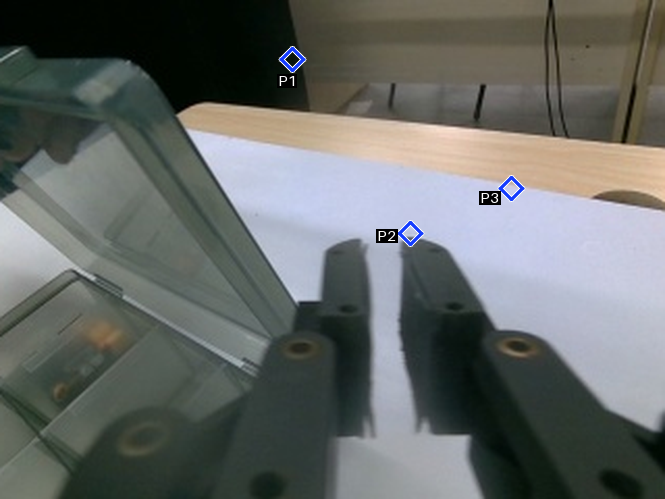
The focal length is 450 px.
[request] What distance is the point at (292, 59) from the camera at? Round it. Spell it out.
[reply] fifty-one inches
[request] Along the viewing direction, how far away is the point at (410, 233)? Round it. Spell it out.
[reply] eleven inches
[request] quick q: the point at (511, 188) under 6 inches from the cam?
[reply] no
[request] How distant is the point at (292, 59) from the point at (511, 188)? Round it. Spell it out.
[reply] forty-four inches
